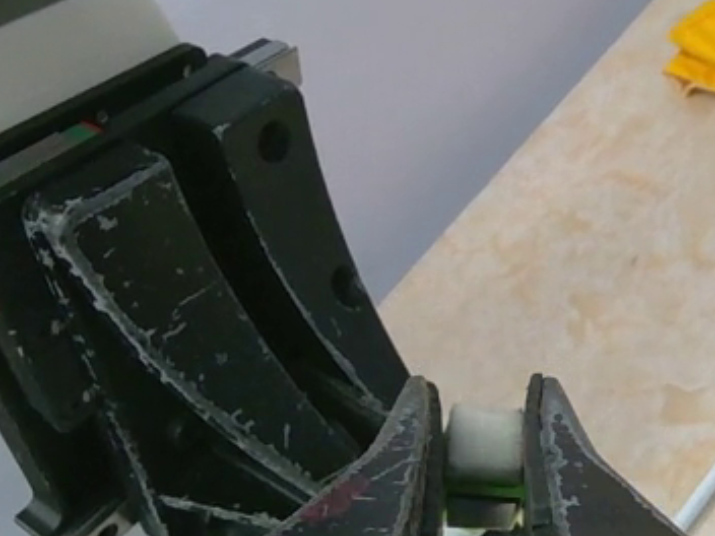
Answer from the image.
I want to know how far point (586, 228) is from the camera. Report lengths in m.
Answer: 0.669m
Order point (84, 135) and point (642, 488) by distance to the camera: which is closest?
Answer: point (84, 135)
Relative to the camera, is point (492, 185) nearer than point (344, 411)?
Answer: no
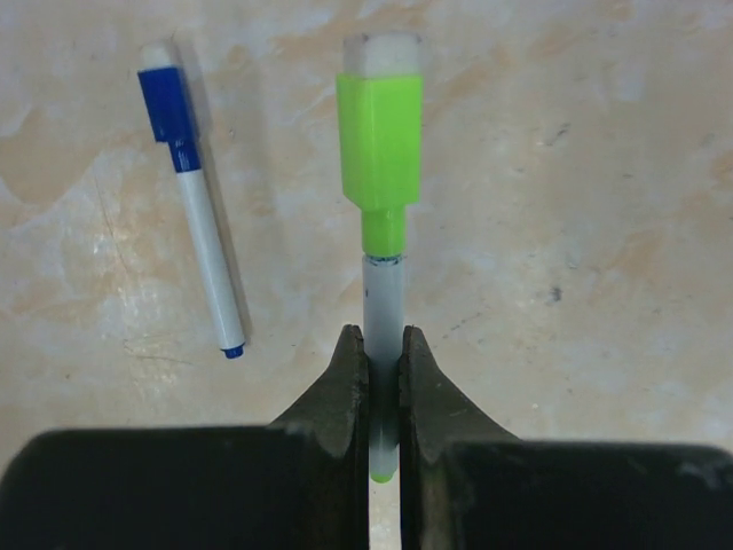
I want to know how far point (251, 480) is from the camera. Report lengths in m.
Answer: 0.036m
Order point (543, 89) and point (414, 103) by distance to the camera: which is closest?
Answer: point (414, 103)
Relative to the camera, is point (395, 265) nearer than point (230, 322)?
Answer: yes
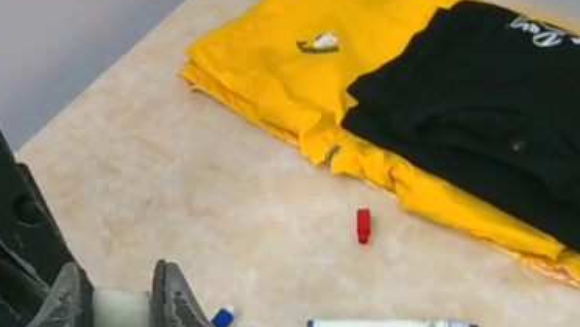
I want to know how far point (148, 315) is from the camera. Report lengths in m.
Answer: 0.123m
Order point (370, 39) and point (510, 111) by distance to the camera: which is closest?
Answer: point (510, 111)
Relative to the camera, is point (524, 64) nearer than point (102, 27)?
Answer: yes
